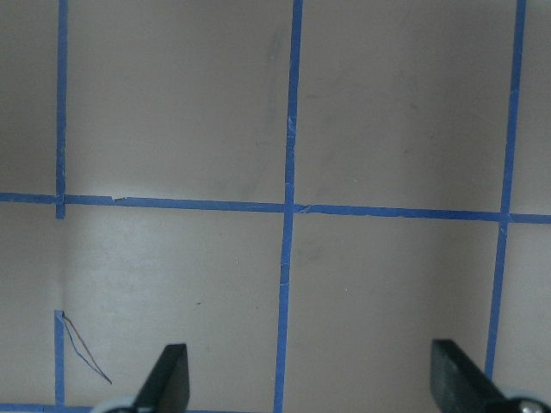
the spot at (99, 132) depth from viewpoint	42 cm.
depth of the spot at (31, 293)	44 cm.
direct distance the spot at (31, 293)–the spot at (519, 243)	54 cm.
